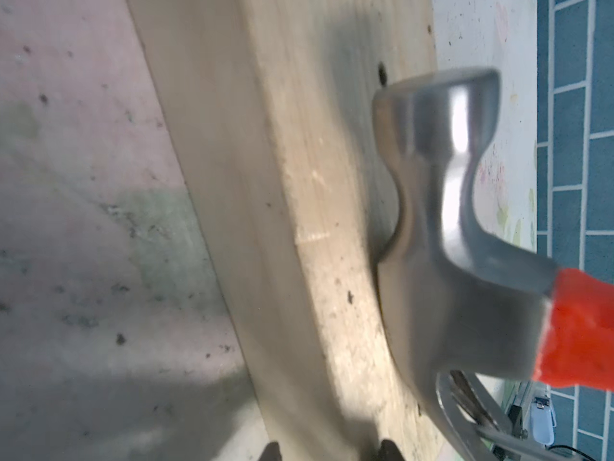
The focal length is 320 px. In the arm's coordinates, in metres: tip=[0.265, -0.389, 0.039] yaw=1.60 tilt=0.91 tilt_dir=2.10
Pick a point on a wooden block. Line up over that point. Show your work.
Wooden block: pixel (269, 34)
Where the gripper would land: (328, 446)
Gap right in the image ≈ -0.029 m
Gap up in the image ≈ 0.092 m
Image right, in the arm's axes = (cos(yaw), sin(yaw)) = (cos(1.60), sin(1.60)) = (-0.029, 1.000)
Image up, in the arm's axes = (-sin(yaw), cos(yaw)) = (-1.000, -0.029)
Move = gap right × image right + gap up × image up = -0.029 × (-0.029, 1.000) + 0.092 × (-1.000, -0.029) = (-0.091, -0.032) m
New position = tip + move = (0.265, -0.389) + (-0.091, -0.032) = (0.174, -0.421) m
Length of the move = √((-0.091)² + (-0.032)²) = 0.096 m
Lined up before moving (within 0.02 m)? 0.096 ≥ 0.02, so no
